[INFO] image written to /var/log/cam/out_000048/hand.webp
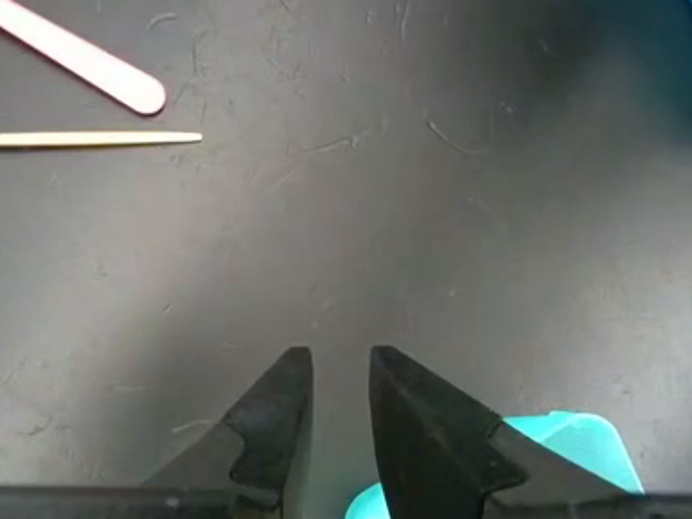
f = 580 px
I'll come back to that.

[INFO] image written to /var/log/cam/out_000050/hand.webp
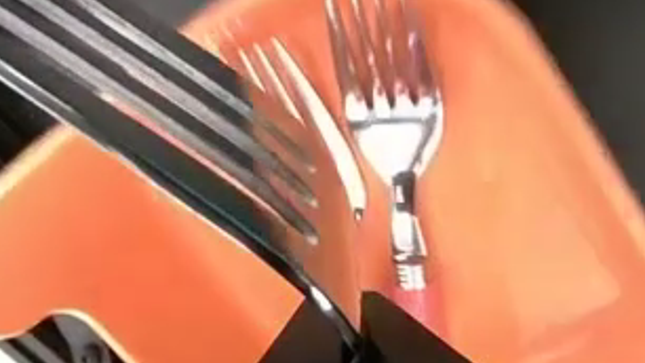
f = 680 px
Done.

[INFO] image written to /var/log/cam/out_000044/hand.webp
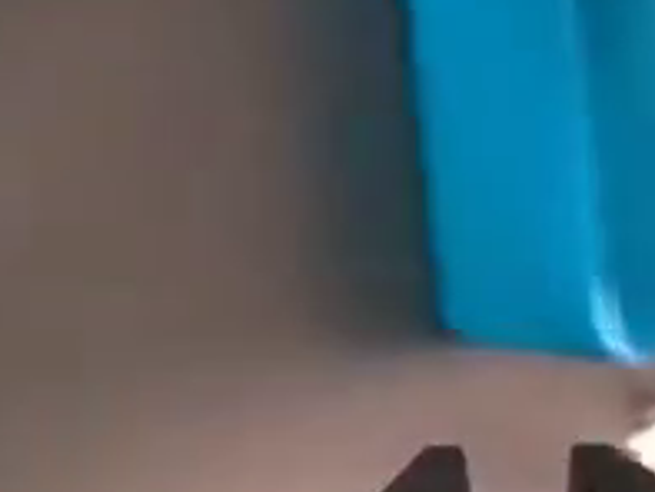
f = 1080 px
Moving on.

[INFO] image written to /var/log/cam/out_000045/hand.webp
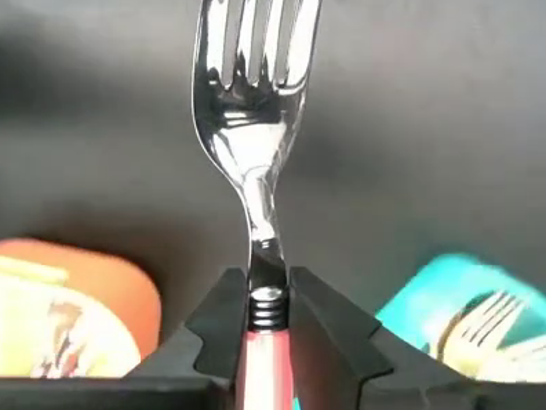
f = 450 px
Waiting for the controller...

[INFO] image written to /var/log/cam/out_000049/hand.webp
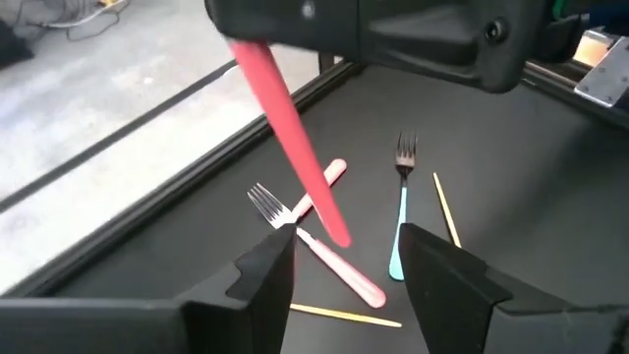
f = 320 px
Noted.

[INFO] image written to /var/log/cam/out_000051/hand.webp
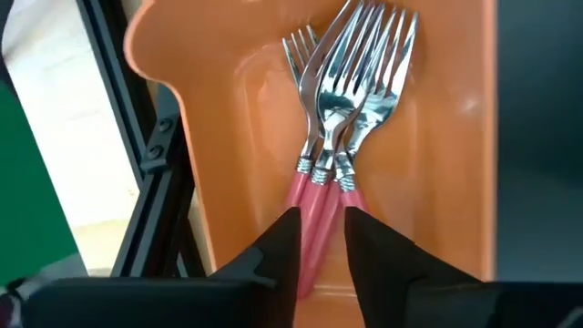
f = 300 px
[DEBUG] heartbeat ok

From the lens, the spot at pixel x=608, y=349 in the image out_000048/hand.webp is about 353 millimeters away.
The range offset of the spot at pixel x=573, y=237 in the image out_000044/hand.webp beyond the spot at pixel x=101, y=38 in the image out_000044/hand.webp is 54 millimeters.
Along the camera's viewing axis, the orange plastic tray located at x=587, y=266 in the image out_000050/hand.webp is 216 millimeters out.
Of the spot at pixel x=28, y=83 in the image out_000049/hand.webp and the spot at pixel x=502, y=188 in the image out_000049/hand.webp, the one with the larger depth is the spot at pixel x=28, y=83 in the image out_000049/hand.webp.
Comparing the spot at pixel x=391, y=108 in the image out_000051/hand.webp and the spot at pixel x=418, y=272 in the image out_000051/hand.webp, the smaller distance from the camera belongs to the spot at pixel x=418, y=272 in the image out_000051/hand.webp.
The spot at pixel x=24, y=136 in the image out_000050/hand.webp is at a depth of 228 millimeters.
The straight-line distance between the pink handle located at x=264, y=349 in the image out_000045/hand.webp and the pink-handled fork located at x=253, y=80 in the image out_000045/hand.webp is 54 millimeters.
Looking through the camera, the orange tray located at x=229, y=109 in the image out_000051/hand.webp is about 197 millimeters away.
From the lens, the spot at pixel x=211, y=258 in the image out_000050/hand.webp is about 236 millimeters away.
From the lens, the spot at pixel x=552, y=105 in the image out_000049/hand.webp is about 457 millimeters away.
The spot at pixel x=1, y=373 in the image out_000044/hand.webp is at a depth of 247 millimeters.
